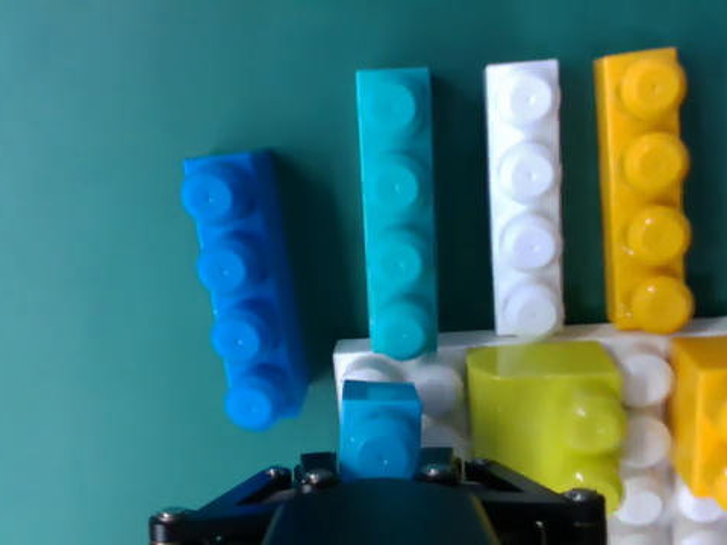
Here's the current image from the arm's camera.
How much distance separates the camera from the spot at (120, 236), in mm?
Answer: approximately 357 mm
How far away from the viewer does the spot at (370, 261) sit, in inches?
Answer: approximately 11.6 in
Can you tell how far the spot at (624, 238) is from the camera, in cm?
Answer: approximately 31.2 cm
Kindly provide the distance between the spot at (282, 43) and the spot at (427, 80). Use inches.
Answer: approximately 3.3 in
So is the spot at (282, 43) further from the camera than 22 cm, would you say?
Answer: yep
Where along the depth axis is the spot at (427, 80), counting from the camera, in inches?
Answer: approximately 11.1 in
